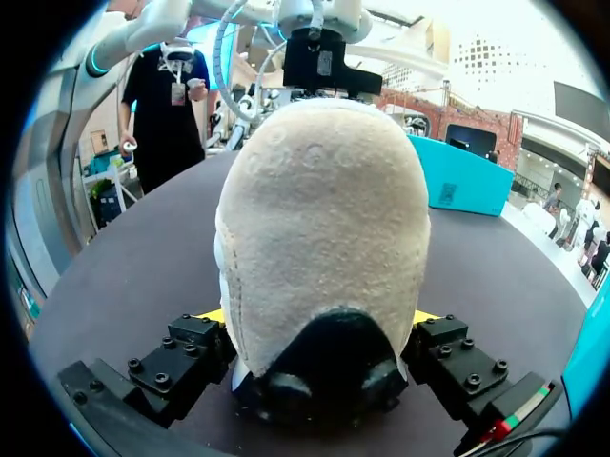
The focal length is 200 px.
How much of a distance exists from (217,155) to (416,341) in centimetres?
88.7

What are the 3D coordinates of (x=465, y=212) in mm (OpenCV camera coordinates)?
(350, -51, 385)

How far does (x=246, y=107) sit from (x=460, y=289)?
3.077 metres

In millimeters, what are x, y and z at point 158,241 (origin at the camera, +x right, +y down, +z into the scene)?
(-212, 10, 203)

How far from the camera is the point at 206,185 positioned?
39.0 cm

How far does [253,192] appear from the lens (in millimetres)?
56

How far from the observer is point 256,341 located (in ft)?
0.188

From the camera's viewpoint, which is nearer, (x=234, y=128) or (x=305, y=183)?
(x=305, y=183)

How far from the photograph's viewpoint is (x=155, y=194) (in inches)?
13.42

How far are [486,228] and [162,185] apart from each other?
78.3 cm

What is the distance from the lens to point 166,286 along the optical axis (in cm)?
14.7

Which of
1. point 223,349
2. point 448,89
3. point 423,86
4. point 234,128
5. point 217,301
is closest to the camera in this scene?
point 223,349

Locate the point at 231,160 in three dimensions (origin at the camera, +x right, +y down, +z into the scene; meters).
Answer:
(-0.311, -0.261, 0.629)

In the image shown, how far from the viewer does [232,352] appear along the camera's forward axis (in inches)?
3.18

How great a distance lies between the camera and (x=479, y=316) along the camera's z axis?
5.53 inches

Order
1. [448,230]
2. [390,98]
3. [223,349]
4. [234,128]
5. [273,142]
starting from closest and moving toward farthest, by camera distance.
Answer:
[273,142], [223,349], [448,230], [234,128], [390,98]

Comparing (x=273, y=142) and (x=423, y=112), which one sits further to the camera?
(x=423, y=112)

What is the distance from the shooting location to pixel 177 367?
0.043m

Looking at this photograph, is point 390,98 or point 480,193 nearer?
point 480,193

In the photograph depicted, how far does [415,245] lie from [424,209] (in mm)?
13

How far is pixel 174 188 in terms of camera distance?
0.371m

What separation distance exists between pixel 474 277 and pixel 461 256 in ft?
0.147

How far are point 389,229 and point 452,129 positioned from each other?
6.788 metres
